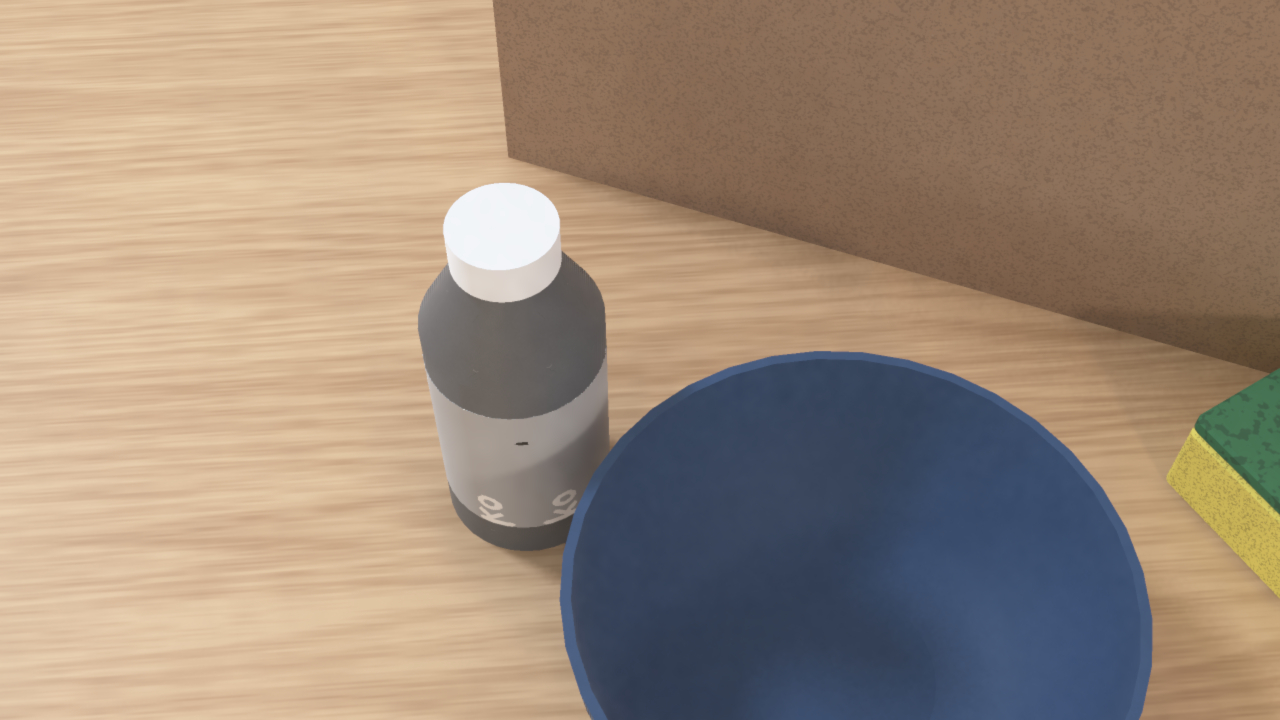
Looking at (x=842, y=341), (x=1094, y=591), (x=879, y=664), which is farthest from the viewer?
(x=842, y=341)

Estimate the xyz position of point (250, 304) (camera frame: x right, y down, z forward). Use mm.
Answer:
(-139, -20, 523)

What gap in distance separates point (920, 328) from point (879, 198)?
0.048 m

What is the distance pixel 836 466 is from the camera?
17.96 inches

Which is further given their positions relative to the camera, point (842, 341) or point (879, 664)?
point (842, 341)

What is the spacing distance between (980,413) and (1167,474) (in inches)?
3.47

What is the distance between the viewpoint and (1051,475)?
0.422 meters

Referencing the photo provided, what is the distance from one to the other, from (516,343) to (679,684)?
116 millimetres

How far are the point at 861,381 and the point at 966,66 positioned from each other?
103 millimetres

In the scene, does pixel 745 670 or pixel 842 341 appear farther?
pixel 842 341

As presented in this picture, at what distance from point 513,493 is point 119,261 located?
0.196 m

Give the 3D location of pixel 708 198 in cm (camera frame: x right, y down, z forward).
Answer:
(2.5, -6.0, 54.2)

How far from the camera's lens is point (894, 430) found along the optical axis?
449 millimetres

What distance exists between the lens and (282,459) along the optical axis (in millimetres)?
485

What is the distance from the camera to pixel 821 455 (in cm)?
45.5

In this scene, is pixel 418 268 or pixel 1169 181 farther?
pixel 418 268

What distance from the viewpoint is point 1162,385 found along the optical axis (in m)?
0.503

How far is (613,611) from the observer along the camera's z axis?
421mm

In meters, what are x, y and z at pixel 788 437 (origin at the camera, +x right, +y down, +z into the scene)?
(0.046, 0.024, 0.452)

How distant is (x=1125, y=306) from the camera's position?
1.662ft

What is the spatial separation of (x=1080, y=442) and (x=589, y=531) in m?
0.180

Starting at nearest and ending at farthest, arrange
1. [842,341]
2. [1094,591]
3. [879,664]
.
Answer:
[1094,591] → [879,664] → [842,341]

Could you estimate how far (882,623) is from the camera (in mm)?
445
